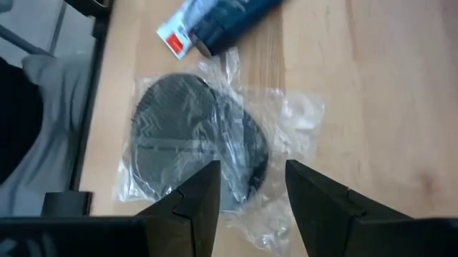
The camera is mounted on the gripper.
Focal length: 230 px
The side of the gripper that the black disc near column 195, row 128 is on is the left.
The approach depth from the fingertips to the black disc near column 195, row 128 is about 0.05 meters.
